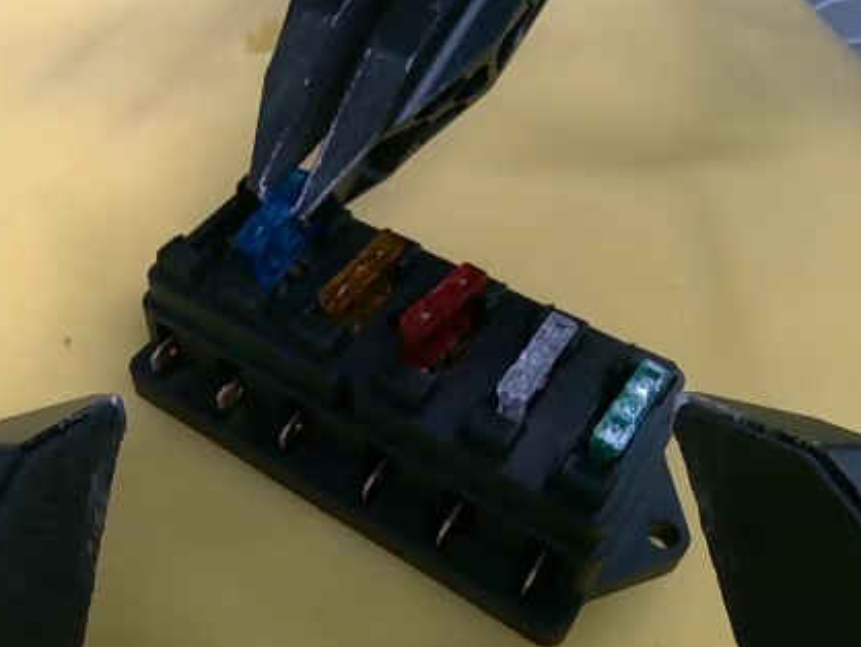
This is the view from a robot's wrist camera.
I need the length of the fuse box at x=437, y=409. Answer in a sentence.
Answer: It's 103 mm long.
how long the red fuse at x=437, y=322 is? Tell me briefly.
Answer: Roughly 20 mm at its longest.
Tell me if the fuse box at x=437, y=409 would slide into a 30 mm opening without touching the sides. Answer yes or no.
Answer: No
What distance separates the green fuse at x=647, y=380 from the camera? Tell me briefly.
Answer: 124 mm from the camera.
